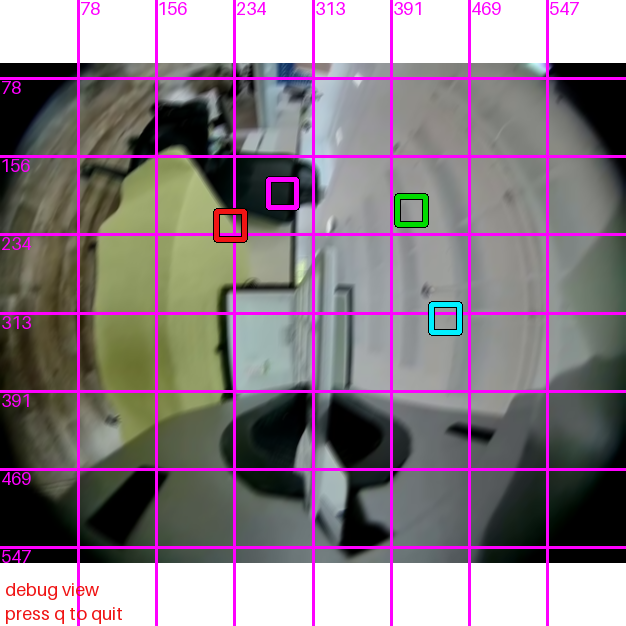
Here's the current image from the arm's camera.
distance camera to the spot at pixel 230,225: 0.53 m
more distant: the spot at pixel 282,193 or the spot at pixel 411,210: the spot at pixel 411,210
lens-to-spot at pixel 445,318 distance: 1.96 m
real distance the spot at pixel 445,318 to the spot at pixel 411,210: 2.41 m
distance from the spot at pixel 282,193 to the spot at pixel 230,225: 0.41 m
